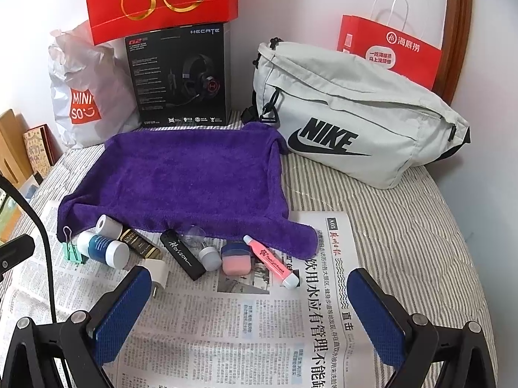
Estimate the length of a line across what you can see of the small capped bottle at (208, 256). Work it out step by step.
True size: about 3.1 cm
Edge pixels: (203, 248), (218, 269)
Apparent size = sqrt((218 - 203)^2 + (269 - 248)^2) = 26 px
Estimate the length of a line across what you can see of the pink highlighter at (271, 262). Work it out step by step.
True size: about 8.9 cm
Edge pixels: (245, 235), (296, 287)
Apparent size = sqrt((296 - 245)^2 + (287 - 235)^2) = 73 px
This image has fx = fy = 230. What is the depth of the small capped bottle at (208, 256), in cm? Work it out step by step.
Depth = focal length * true size / apparent size = 230 * 3.1 / 26 = 27.4 cm
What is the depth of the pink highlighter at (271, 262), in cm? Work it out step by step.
Depth = focal length * true size / apparent size = 230 * 8.9 / 73 = 28.0 cm
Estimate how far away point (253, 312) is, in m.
0.233
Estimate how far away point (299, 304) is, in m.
0.238
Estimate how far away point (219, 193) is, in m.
0.348
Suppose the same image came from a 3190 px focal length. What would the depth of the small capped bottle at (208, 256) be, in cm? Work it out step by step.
Depth = focal length * true size / apparent size = 3190 * 3.1 / 26 = 380.3 cm
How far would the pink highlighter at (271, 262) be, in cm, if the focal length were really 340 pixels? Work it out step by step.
Depth = focal length * true size / apparent size = 340 * 8.9 / 73 = 41.5 cm
